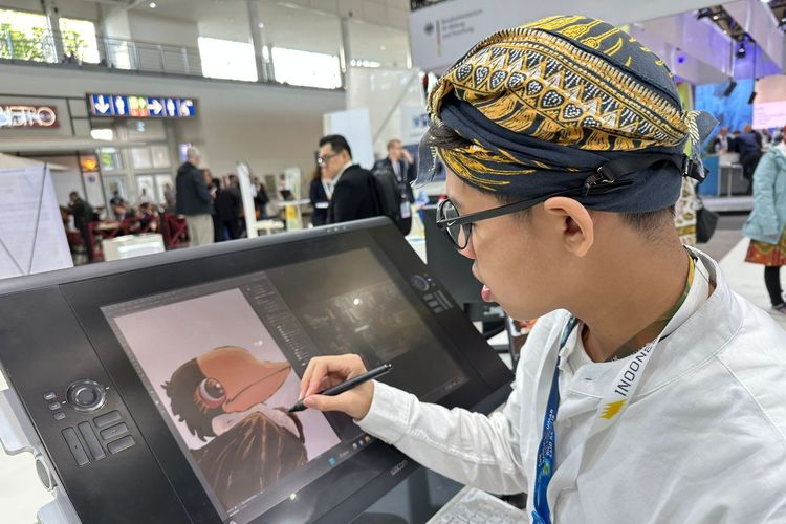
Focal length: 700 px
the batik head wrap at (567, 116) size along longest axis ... 23.7 cm.
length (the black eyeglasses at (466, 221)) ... 14.0 cm.
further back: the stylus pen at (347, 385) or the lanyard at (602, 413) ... The stylus pen.
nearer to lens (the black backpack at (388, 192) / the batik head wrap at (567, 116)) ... The batik head wrap.
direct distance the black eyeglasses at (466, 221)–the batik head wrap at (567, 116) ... 14.3 cm.
